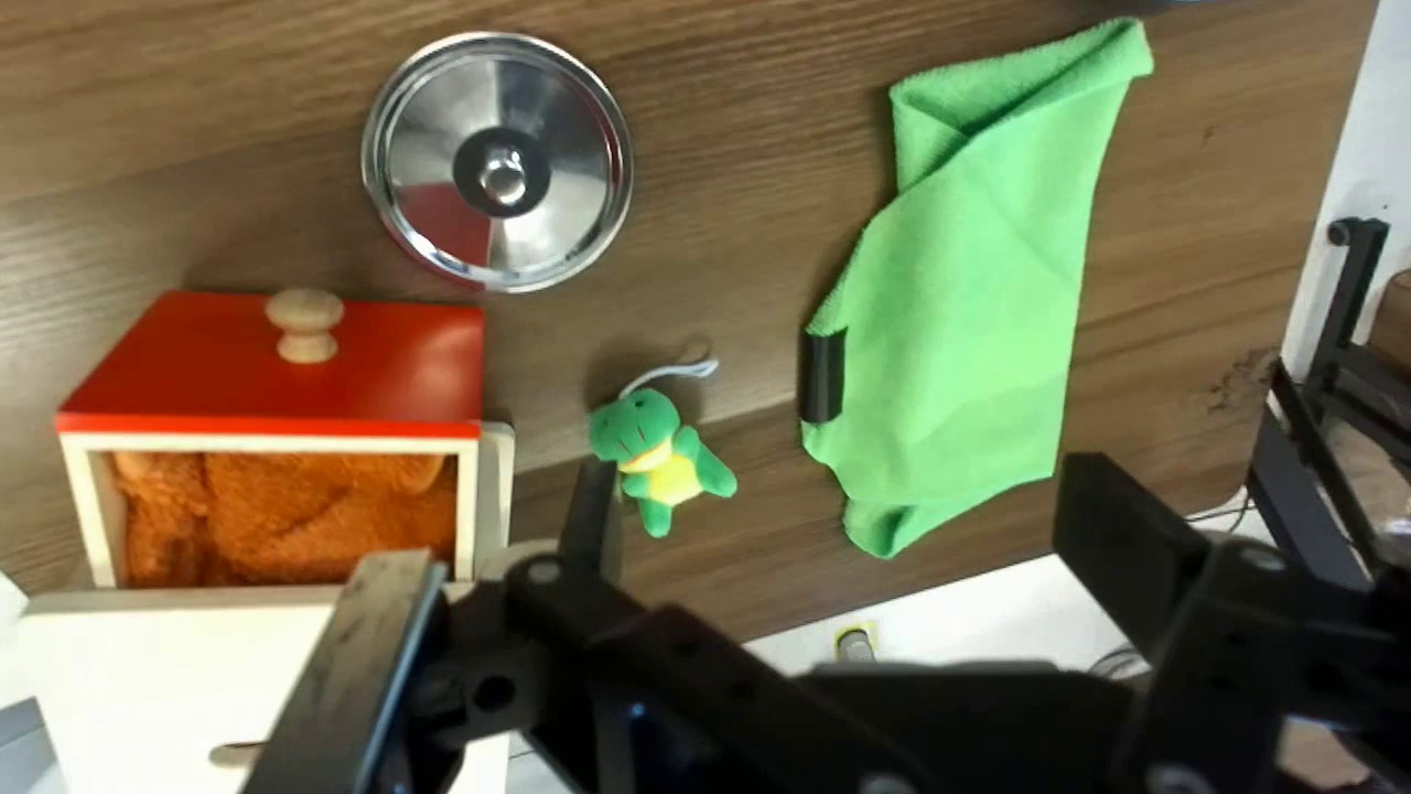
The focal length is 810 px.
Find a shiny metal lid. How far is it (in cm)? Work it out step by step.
Pixel: (497, 147)
Opposite edges: (372, 108), (626, 210)
Size in pixels = √((626 - 372)² + (210 - 108)²) = 274 px
Physical size ≈ 9.4 cm
Depth = focal length · physical size / size in pixels = 810 · 9.4 / 274 = 27.8 cm
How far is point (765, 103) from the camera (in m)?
0.301
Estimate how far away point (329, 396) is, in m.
0.250
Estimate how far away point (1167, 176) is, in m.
0.350
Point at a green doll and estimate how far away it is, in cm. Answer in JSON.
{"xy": [668, 467], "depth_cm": 35.3}
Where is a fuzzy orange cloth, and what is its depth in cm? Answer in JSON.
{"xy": [243, 519], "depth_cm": 27.0}
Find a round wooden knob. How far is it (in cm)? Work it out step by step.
Pixel: (301, 310)
Opposite edges: (304, 289), (304, 363)
Size in pixels = 363 - 289 = 74 px
Physical size ≈ 2.4 cm
Depth = focal length · physical size / size in pixels = 810 · 2.4 / 74 = 26.3 cm
